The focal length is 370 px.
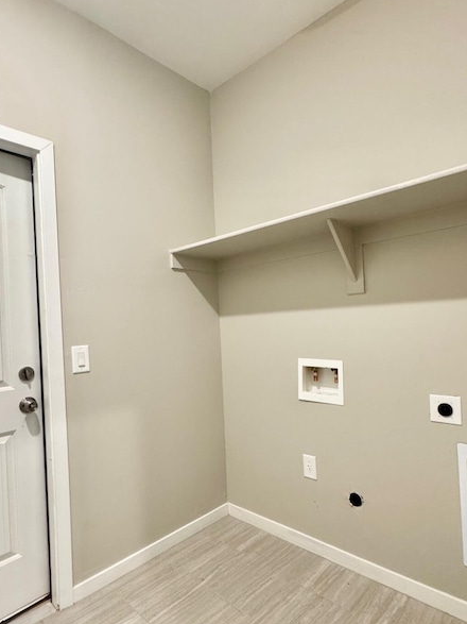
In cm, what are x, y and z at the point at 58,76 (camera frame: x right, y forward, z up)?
(-78, 171, 104)

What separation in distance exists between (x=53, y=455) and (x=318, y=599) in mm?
1294

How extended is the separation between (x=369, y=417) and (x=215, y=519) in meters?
1.18

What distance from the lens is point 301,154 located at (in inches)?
77.0

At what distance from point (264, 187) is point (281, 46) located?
719 millimetres

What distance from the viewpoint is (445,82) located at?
151cm

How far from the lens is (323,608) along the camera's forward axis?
4.85 feet

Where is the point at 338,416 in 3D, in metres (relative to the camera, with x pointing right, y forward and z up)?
(0.51, 1.79, -0.51)

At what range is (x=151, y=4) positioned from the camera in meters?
1.78

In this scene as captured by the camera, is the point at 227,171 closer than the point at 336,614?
No

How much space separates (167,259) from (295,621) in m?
1.76

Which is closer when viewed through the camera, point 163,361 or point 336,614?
point 336,614

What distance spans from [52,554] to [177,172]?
2009 mm

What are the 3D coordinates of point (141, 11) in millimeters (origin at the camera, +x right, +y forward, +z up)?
(-431, 1816, 1401)

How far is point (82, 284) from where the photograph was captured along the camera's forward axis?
5.61 ft

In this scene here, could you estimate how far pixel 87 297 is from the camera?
1726 millimetres

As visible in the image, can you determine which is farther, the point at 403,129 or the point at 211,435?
the point at 211,435

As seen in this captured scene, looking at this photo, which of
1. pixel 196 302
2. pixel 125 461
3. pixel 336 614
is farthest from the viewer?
pixel 196 302

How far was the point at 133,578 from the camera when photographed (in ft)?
5.57

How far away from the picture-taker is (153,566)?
1.79 meters

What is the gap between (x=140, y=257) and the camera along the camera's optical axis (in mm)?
1950

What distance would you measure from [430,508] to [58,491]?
61.6 inches

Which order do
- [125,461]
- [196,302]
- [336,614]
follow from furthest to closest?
[196,302] → [125,461] → [336,614]
